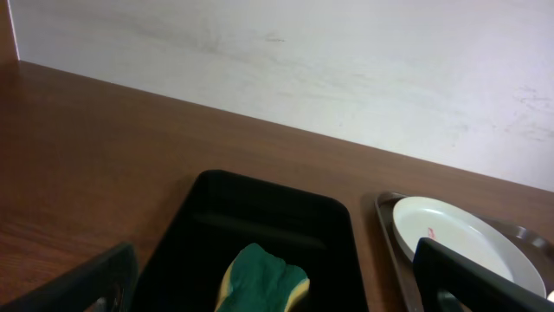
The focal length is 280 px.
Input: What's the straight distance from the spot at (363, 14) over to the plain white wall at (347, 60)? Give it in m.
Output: Close to 0.087 m.
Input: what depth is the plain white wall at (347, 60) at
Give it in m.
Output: 0.568 m.
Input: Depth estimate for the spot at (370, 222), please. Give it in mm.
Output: 403 mm.
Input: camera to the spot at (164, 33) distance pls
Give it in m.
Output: Somewhere near 0.579 m.
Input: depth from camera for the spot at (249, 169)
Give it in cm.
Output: About 44.9 cm.
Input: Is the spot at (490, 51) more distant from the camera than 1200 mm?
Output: Nope.
